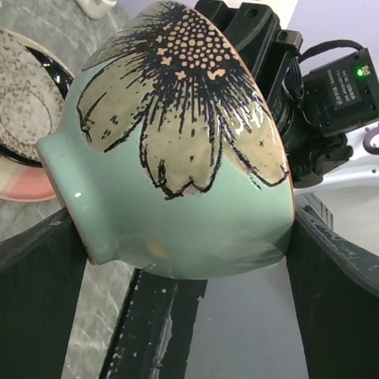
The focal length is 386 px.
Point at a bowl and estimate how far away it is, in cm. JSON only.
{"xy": [185, 157], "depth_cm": 11.5}
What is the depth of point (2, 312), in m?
0.080
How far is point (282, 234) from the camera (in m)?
0.126
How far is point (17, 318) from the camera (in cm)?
8.7
